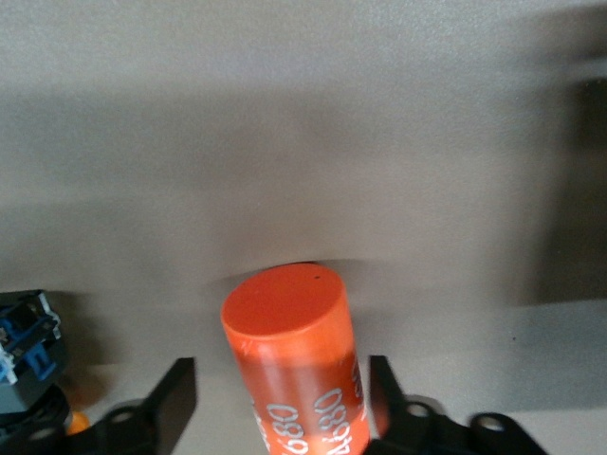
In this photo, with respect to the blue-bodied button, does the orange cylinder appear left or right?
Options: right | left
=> right
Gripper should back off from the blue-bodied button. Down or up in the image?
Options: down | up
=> down
